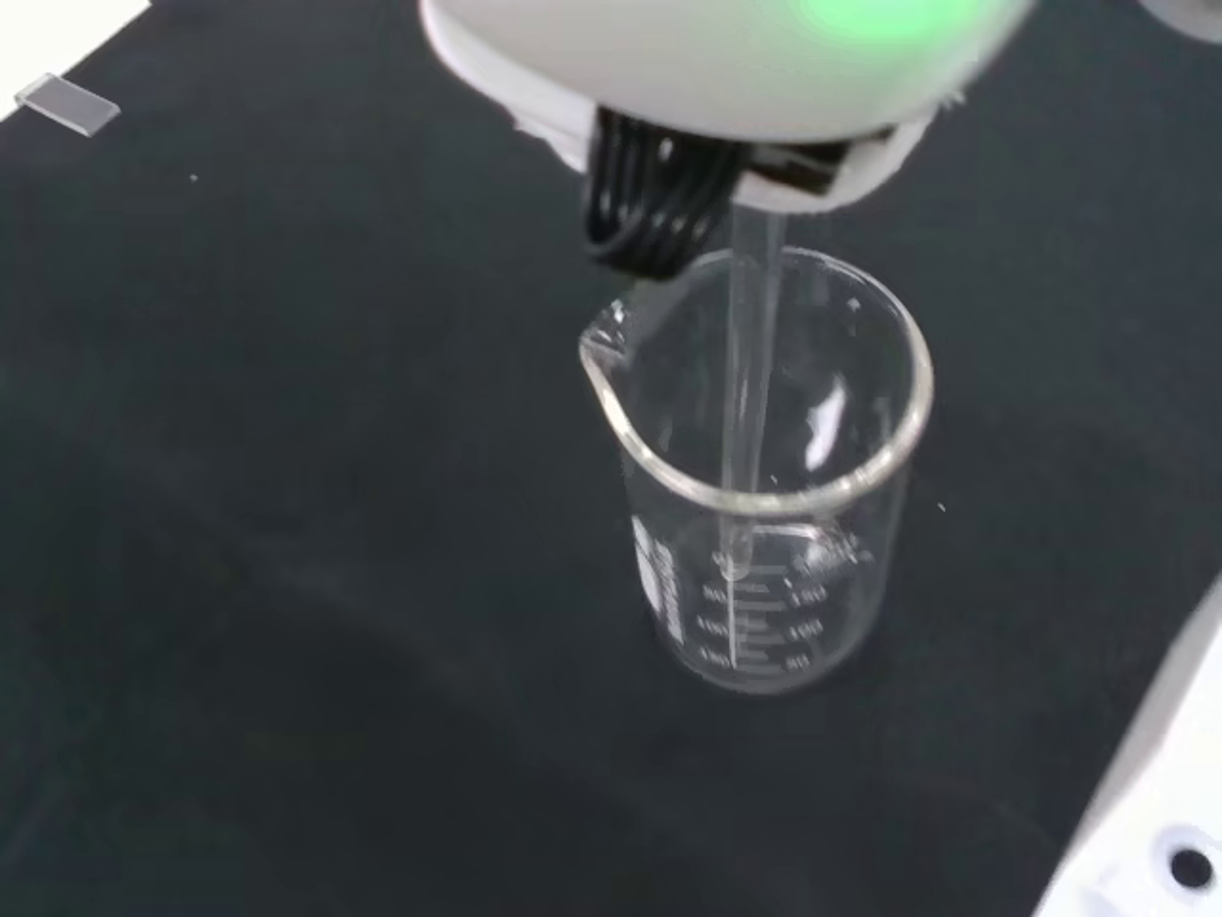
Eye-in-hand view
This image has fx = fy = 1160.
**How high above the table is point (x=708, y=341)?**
3.1 in

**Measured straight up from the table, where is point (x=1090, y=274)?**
0.0 in

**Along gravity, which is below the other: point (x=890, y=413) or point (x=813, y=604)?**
point (x=813, y=604)

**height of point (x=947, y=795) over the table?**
0.0 in

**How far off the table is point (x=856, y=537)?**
2.8 in

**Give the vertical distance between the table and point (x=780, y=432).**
1.9 in

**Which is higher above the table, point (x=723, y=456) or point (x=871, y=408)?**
point (x=871, y=408)

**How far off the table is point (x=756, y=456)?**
1.5 in

